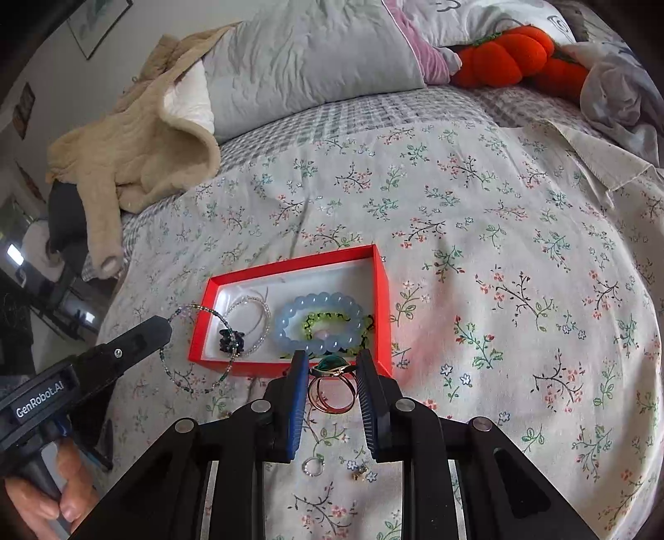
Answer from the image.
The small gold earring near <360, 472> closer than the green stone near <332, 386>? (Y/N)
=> Y
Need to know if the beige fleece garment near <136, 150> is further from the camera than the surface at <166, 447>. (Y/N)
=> Y
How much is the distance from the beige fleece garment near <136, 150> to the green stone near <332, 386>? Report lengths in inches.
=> 40.0 in
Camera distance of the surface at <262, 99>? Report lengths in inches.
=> 19.8 in
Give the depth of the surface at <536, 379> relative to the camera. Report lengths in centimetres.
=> 14.5 cm
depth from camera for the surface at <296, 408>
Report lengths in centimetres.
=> 7.9 cm
